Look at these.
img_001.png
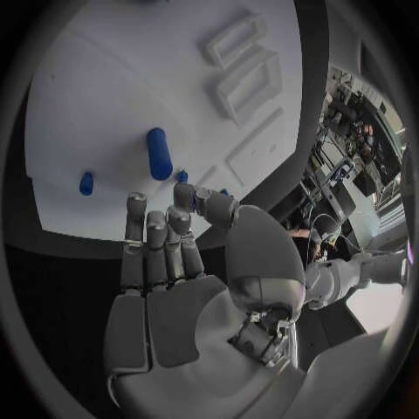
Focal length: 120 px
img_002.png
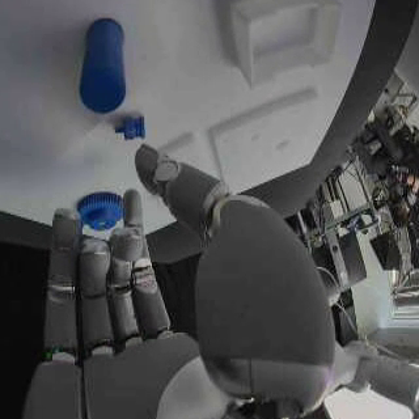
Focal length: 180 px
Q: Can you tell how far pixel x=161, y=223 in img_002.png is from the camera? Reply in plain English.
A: It's 0.319 m away.
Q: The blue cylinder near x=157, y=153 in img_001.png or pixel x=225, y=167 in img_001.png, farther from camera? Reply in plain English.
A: Pixel x=225, y=167 in img_001.png, by depth.
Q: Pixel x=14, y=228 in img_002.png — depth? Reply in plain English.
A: The camera is 0.143 m from pixel x=14, y=228 in img_002.png.
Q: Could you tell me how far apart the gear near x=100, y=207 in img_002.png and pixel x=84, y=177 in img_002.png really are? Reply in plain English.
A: They're about 0.038 m apart.
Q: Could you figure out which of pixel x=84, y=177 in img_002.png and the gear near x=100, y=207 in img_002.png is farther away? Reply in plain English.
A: Looks like the gear near x=100, y=207 in img_002.png.
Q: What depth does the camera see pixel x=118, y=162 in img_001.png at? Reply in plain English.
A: Somewhere near 0.090 m.
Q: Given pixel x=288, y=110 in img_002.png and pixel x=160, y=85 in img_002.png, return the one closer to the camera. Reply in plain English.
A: Pixel x=160, y=85 in img_002.png, by the look of it.
